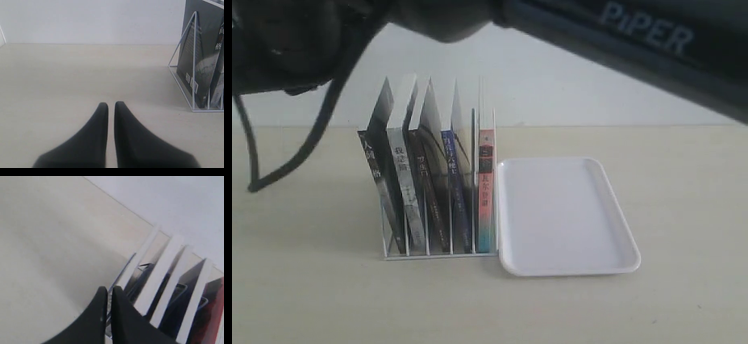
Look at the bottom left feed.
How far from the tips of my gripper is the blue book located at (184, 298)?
18.5 cm
